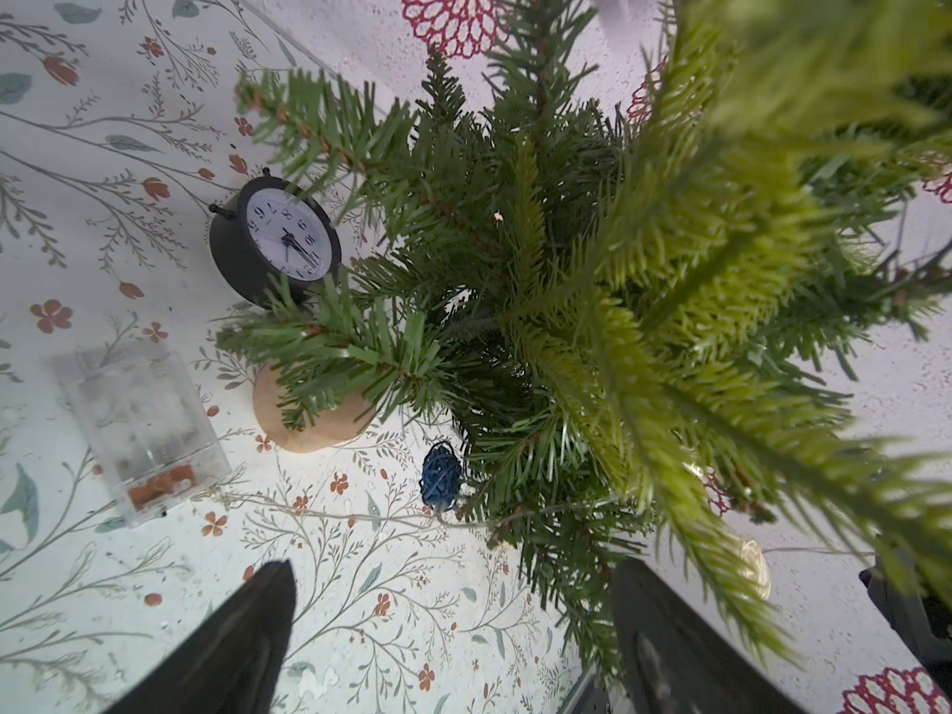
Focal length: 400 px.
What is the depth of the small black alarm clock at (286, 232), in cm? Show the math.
Actual size ≈ 9.0 cm
Endpoints: (222, 275), (323, 209)
Size in the image = √((323 − 222)² + (275 − 209)²) = 121 px
Depth = focal length × actual size / size in the image = 400 × 9.0 / 121 = 29.8 cm
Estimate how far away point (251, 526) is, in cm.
25.6
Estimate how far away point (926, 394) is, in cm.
53.8
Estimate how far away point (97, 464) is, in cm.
20.4
